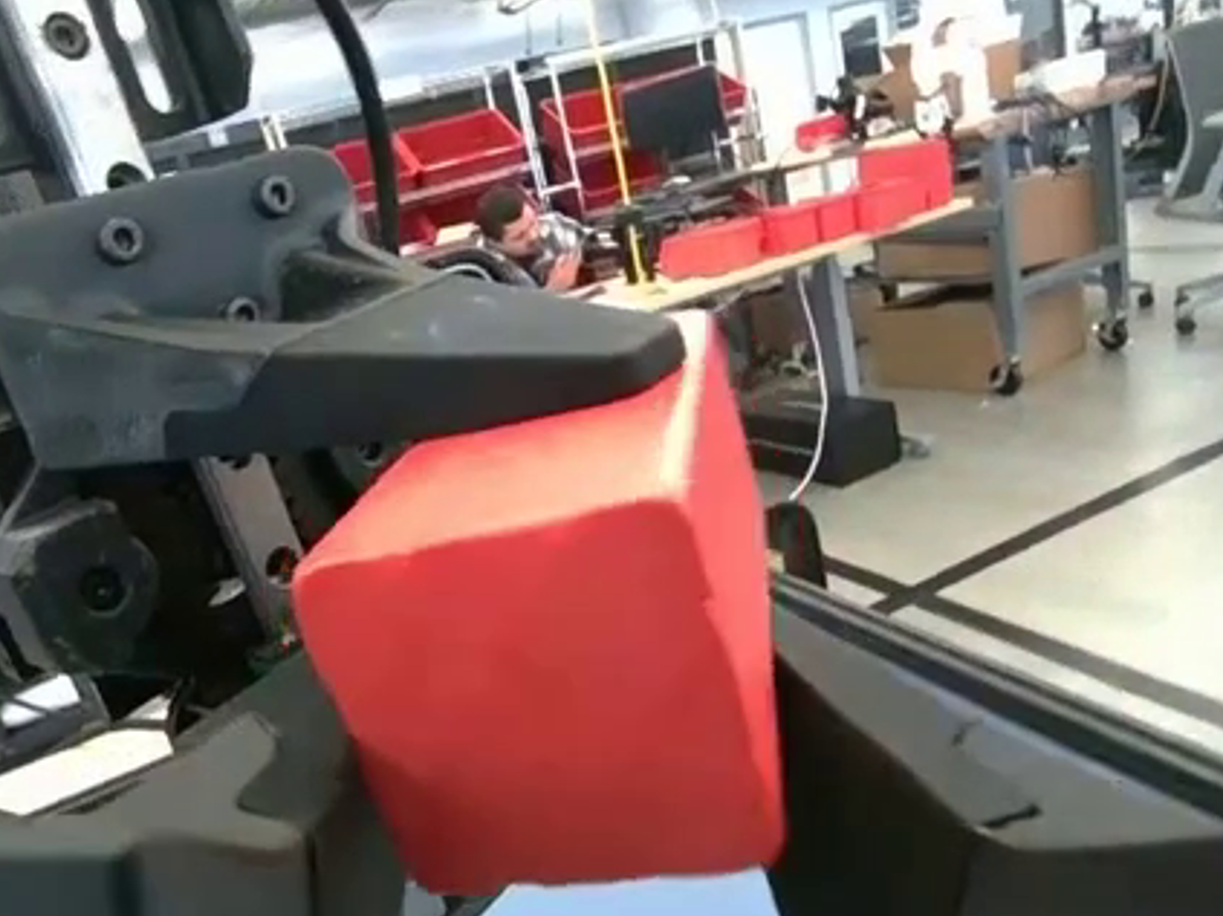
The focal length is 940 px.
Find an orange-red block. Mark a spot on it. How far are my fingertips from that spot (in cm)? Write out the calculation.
Where the fingertips would meet: at (568, 634), depth ~ 10.9 cm
Orange-red block: at (536, 599), depth ~ 6.8 cm
Ahead = object depth - fingertip depth = 6.8 - 10.9 = -4.1 cm
Right of the fingertips ~ -0.6 cm
Down from the fingertips ~ -0.9 cm
Total distance = sqrt(ahead**2 + right**2 + down**2) = sqrt((-4.1)**2 + (-0.6)**2 + (-0.9)**2) = 4.2 cm
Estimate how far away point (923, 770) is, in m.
0.067
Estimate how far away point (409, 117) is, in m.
4.539
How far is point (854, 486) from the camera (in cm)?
297.1
